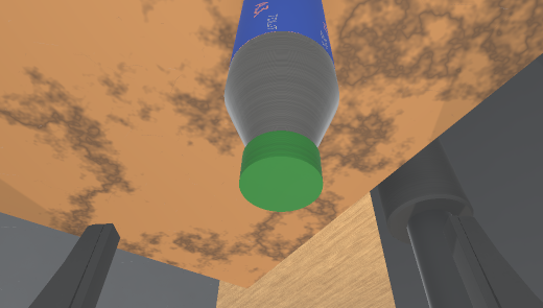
Measured in 3D, the distance from point (325, 292) to point (50, 25) is 2447 millimetres.
Measured in 3D, the distance from point (89, 195) to the bottle located at (281, 88) is 341 millimetres.
Measured in 3D, the distance from point (267, 0) to point (119, 13) is 131 millimetres.
Measured in 3D, the distance from point (198, 139) to point (68, 224) is 220 millimetres.
Along the camera's viewing axis, the bottle located at (281, 88) is 144 millimetres out.
Seen from the camera, point (89, 195) lies at a depth of 412 millimetres.
Point (325, 292) is at a depth of 2459 millimetres.
The image puts point (267, 0) at a depth of 191 millimetres.
